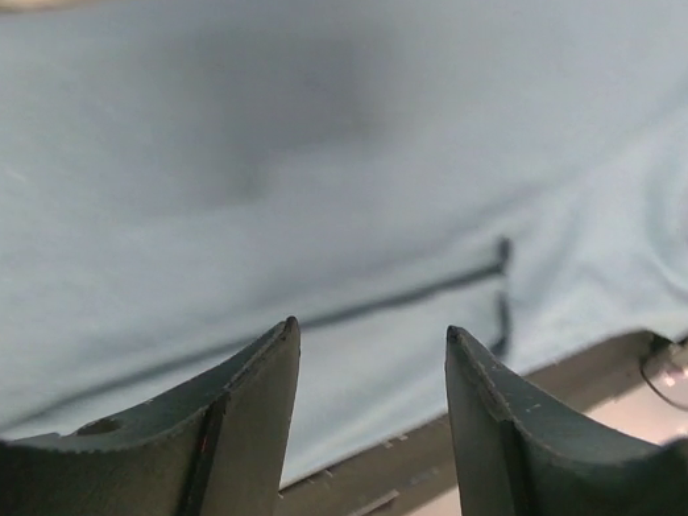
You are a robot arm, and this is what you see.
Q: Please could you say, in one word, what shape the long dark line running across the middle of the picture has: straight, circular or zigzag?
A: Straight.
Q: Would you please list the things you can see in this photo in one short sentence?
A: I can see two black gripper fingers, a pale blue-grey cloth, a brown surface beneath it and a thin dark cord-like item at the right edge.
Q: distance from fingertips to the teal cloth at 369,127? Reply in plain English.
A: 83 mm, roughly.
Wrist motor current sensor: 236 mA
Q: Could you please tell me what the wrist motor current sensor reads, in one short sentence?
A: The wrist motor current sensor reads 236 mA.
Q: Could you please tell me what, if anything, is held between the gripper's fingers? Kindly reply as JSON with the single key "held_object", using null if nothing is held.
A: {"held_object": null}
